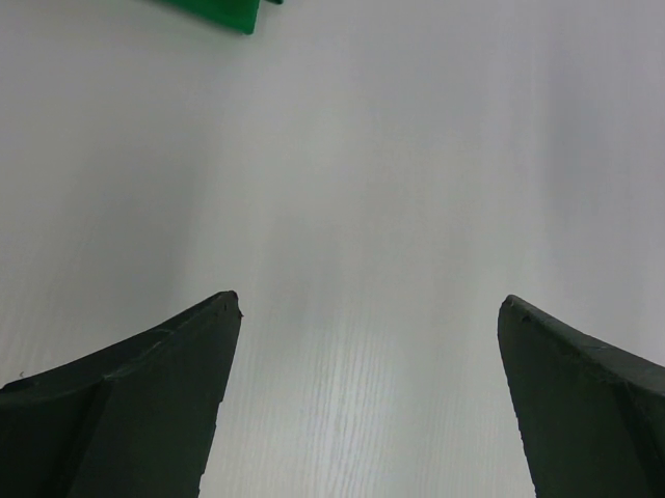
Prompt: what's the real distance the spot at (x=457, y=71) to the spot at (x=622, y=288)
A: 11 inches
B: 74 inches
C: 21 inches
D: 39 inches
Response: A

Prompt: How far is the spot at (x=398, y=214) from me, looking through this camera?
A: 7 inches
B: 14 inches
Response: B

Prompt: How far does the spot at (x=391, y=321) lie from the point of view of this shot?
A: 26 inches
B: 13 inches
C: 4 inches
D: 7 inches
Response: B

